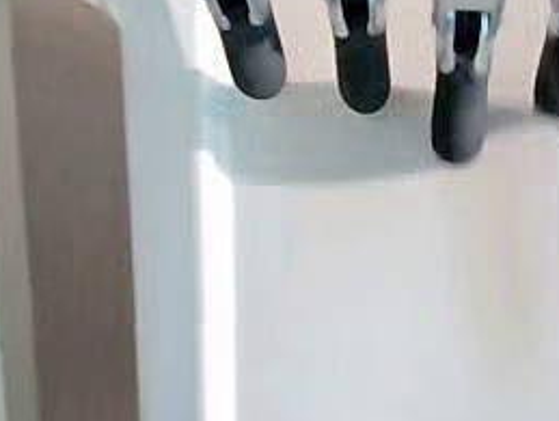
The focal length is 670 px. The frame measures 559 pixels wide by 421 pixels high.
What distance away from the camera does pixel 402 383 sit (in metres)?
0.19

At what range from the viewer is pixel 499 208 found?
0.571 feet

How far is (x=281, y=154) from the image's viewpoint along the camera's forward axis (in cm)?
19.7

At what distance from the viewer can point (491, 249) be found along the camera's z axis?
0.17 metres

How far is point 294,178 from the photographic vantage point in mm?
196

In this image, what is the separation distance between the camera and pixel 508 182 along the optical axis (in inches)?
6.81
